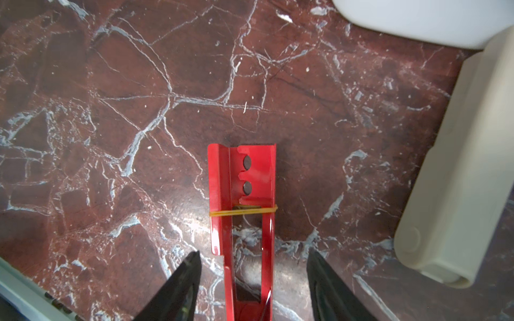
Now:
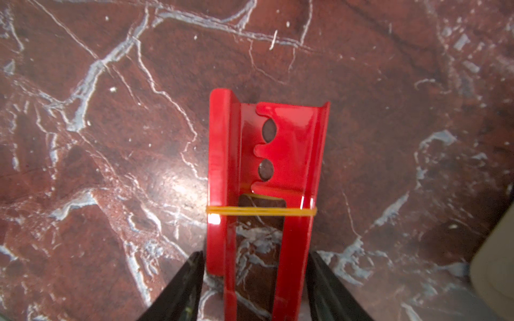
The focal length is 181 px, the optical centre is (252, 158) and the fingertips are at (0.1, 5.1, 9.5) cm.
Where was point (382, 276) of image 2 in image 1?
[335, 255]
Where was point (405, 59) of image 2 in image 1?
[326, 109]
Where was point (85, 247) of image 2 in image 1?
[132, 255]
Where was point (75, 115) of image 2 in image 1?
[126, 166]
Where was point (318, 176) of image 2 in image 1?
[276, 187]
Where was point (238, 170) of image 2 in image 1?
[229, 190]
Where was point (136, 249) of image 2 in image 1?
[166, 253]
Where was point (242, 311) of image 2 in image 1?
[240, 291]
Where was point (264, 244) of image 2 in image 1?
[251, 240]
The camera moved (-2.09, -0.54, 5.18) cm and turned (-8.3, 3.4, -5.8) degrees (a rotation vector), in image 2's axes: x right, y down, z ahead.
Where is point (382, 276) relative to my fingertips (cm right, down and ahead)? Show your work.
Match in image 1: (335, 255)
Lens distortion: small
Without the rotation = (335, 255) rotated by (8.3, -3.4, 5.8) degrees = (310, 228)
Parallax in x = 310 - 382 = -72 px
Pixels from centre = 310 - 252 = 58 px
Depth = (focal length * move right - pixels from centre * move ahead) / parallax = (181 * (-2.09) - 58 * 5.18) / (-72) = (-378.29 - 300.44) / (-72) = -678.73 / (-72) = 9.4 cm
Right of the camera: about 6.8 cm
Down from the camera: about 5.8 cm
Offset = (right, down, depth) - fingertips = (6.8, 5.8, 9.4) - (0.1, 5.1, 9.5) = (6.7, 0.7, -0.1) cm
Is that point where the fingertips would close? no
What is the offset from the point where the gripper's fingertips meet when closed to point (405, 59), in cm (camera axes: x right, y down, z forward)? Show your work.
Match in image 1: (326, 109)
Lens distortion: small
Without the rotation = (326, 109) rotated by (8.3, -3.4, 5.8) degrees = (323, 89)
Parallax in x = 323 - 405 = -82 px
Pixels from centre = 323 - 252 = 71 px
Depth = (focal length * move right - pixels from centre * move ahead) / parallax = (181 * (-2.09) - 71 * 5.18) / (-82) = (-378.29 - 367.78) / (-82) = -746.07 / (-82) = 9.1 cm
Right of the camera: about 7.7 cm
Down from the camera: about -4.7 cm
Offset = (right, down, depth) - fingertips = (7.7, -4.7, 9.1) - (0.1, 5.1, 9.5) = (7.6, -9.8, -0.4) cm
Is that point where the fingertips would close? no
